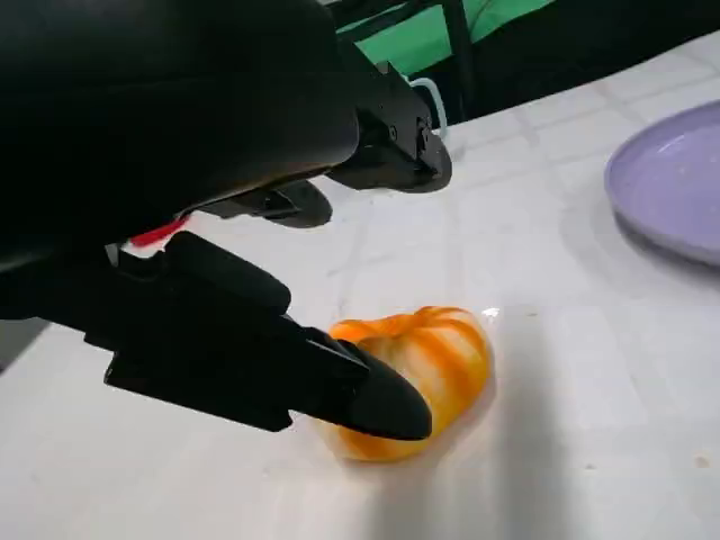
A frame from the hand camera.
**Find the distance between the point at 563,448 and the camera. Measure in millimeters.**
About 201 mm from the camera.

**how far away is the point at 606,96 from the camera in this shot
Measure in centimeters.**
47.4 cm from the camera.

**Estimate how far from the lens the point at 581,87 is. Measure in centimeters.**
I'd say 52.0 cm.

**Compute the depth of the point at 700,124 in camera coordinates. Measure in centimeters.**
33.1 cm, roughly.

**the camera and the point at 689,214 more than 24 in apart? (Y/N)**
N

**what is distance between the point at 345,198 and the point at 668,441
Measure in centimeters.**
That's roughly 39.0 cm.

